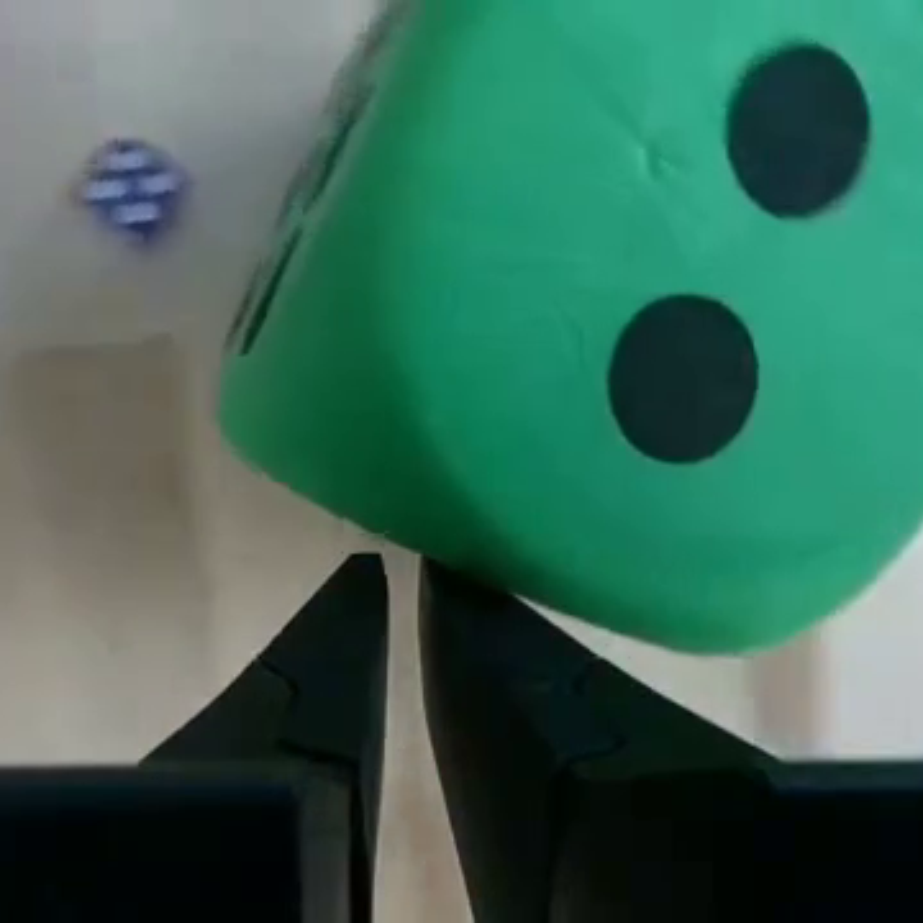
(1) Lateral shift needed to align the end effector with the green die?
Solution: Should be 0.016 meters to the right.
(2) For the tool to point directly at the green die, does it move up or down in the camera picture?
Solution: Move up in the image.
